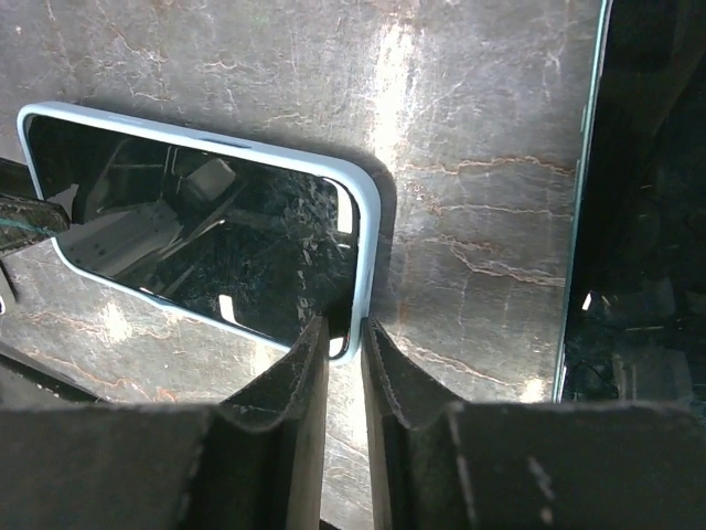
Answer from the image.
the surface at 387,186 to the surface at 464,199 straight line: 2.3 cm.
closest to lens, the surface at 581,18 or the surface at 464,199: The surface at 581,18.
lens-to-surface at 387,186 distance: 12.9 cm.
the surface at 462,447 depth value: 3.4 cm.
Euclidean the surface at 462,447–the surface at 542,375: 11.6 cm.
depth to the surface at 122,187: 16.3 cm.
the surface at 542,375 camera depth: 13.5 cm.
